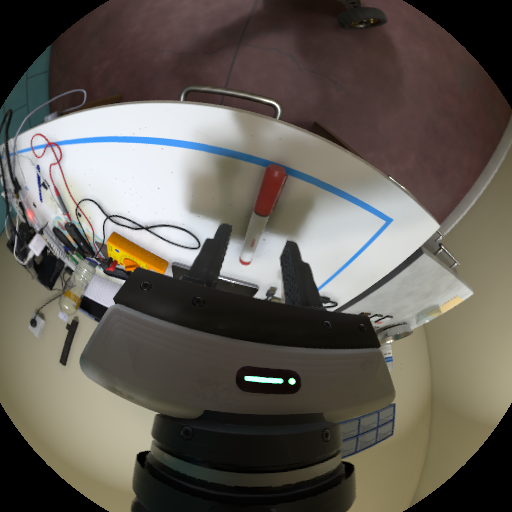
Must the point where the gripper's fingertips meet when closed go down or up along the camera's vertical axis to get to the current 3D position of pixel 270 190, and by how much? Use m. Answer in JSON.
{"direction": "up", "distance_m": 0.044}

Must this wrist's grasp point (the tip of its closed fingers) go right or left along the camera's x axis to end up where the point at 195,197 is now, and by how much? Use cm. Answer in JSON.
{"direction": "left", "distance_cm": 6.6}

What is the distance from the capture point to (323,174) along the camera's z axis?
0.142 m

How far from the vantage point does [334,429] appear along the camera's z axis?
0.027 m

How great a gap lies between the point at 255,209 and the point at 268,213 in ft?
0.043

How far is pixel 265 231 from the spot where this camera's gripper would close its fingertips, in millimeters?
58

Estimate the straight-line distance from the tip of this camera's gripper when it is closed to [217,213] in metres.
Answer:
0.070

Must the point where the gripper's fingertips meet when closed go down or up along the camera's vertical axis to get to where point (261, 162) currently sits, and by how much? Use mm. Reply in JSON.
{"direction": "up", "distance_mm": 70}

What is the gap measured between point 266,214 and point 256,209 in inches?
0.42

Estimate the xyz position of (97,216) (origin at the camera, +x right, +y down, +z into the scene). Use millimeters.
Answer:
(-265, -66, 209)

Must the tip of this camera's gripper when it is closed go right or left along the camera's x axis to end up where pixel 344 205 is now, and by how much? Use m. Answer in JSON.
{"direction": "right", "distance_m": 0.090}

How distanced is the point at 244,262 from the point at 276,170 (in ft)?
0.423

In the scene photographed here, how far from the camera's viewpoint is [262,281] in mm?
295

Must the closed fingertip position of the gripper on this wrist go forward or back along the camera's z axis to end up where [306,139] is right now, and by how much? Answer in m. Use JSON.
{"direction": "back", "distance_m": 0.033}

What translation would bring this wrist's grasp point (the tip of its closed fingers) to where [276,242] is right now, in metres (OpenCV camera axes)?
(0.024, -0.005, 0.066)

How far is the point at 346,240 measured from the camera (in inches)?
7.89

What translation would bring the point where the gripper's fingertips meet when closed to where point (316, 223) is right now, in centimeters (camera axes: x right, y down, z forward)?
(6.6, -2.4, 3.5)

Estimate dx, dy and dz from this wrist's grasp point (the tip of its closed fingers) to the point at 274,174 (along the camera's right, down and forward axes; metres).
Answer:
(0.014, -0.054, -0.020)

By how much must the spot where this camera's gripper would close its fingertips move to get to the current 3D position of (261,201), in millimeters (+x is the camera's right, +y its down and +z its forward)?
(4, -37, 3)

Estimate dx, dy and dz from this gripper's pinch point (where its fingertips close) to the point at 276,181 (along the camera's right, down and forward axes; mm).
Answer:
(16, -49, -16)
